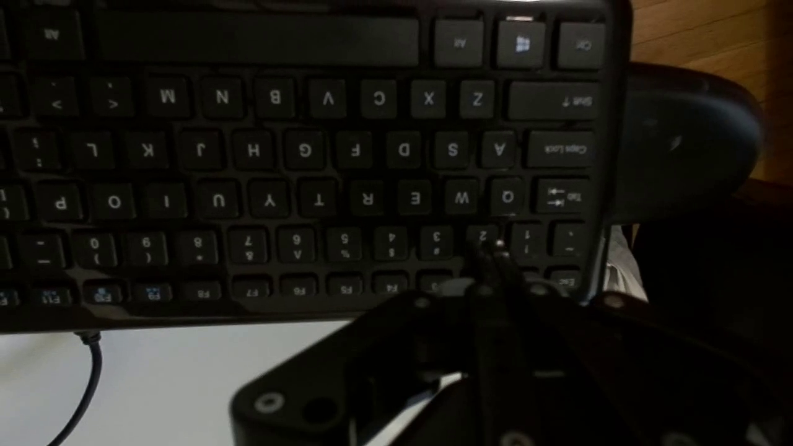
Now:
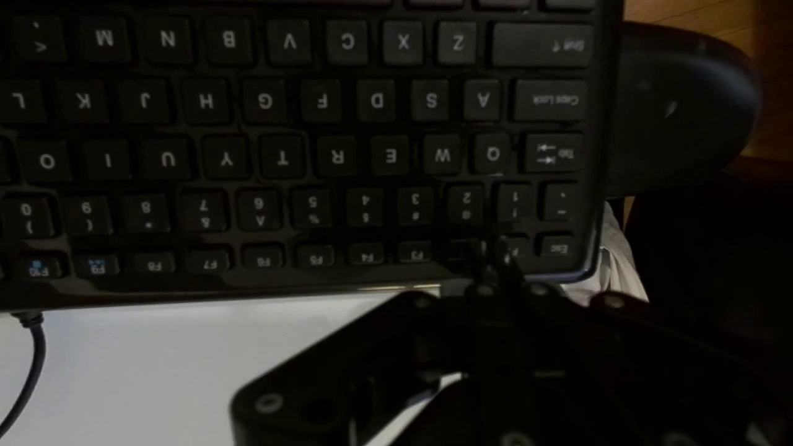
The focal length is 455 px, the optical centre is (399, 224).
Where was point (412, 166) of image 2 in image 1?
[434, 207]
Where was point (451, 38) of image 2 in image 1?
[472, 94]
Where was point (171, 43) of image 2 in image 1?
[225, 100]
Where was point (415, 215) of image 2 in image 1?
[436, 251]
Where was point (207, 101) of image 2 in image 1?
[254, 150]
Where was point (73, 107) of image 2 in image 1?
[138, 155]
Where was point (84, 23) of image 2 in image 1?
[150, 84]
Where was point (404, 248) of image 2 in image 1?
[425, 280]
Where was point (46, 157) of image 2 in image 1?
[113, 198]
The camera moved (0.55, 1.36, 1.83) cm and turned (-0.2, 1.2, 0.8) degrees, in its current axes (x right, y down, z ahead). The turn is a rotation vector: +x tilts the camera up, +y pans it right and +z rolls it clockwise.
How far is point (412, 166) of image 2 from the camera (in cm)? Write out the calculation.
Match in image 1: (434, 207)
Lens distortion: small
Corrected for the turn = (434, 207) rotated by (0.2, -1.2, -0.8) degrees = (424, 205)
Disparity in y = 205 - 166 = 39 px
Pixels from centre = 205 - 224 = -19 px
Depth = (focal length * move down - pixels from centre * move ahead) / disparity = (455 * 1.36 - (-19) * 1.83) / 39 = (618.8 - (-34.77)) / 39 = 653.57 / 39 = 16.8 cm
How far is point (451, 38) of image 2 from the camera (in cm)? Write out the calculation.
Match in image 1: (472, 94)
Lens distortion: small
Corrected for the turn = (472, 94) rotated by (0.2, -1.2, -0.8) degrees = (460, 92)
Disparity in y = 92 - 38 = 54 px
Pixels from centre = 92 - 224 = -132 px
Depth = (focal length * move down - pixels from centre * move ahead) / disparity = (455 * 1.36 - (-132) * 1.83) / 54 = (618.8 - (-241.56)) / 54 = 860.36 / 54 = 15.9 cm
